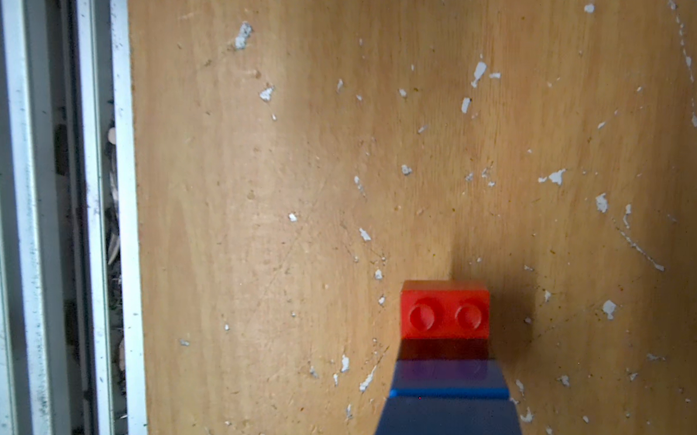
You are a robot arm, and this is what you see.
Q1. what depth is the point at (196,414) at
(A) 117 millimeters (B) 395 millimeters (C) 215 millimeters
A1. C

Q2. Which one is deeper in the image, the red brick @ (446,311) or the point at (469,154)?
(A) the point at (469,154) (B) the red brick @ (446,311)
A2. A

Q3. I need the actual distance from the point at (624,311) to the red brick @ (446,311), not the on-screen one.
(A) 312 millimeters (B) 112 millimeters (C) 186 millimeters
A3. B

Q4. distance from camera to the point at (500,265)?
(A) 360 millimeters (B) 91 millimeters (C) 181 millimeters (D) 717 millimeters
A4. C

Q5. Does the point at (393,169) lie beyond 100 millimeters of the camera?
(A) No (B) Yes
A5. B

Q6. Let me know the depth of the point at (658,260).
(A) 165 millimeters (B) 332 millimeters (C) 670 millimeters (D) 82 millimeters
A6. A

